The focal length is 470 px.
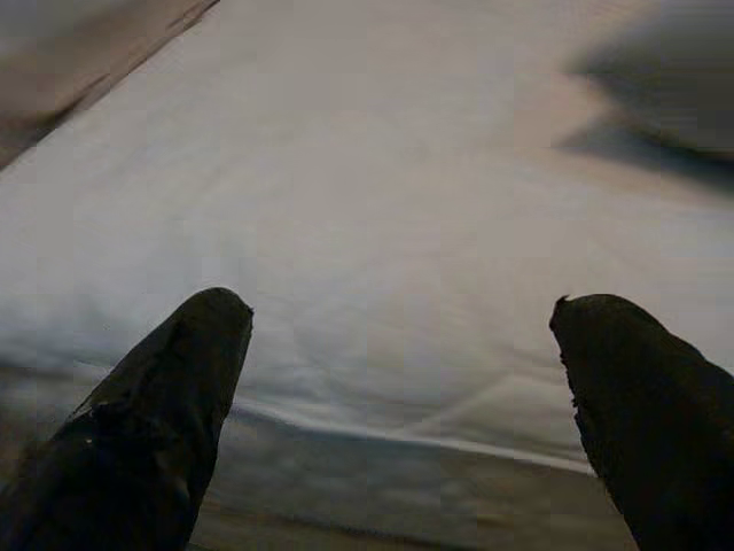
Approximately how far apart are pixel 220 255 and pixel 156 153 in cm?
20.4

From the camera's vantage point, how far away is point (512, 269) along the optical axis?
321 mm

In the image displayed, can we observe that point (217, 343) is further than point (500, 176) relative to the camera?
No

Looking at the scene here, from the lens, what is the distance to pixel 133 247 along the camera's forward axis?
1.335 feet

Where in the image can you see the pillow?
(676, 92)

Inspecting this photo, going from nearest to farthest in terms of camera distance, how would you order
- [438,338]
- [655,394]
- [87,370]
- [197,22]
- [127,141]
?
[655,394] < [438,338] < [87,370] < [127,141] < [197,22]

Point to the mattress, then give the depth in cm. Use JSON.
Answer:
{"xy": [379, 231], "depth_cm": 36.2}

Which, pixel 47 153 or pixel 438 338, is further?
pixel 47 153

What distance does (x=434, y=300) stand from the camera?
318 millimetres

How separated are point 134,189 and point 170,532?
18.30 inches

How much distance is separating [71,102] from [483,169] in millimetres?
513

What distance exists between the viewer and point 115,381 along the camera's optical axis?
0.07 meters

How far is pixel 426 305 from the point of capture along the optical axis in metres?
0.32

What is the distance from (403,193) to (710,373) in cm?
33.3

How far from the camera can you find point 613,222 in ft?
1.10

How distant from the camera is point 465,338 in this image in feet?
1.00

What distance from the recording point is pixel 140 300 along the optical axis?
0.37 m

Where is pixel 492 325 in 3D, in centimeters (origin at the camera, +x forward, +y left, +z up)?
(30.5, -8.2, -3.5)

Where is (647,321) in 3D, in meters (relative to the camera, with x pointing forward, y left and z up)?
(0.082, -0.049, -0.009)
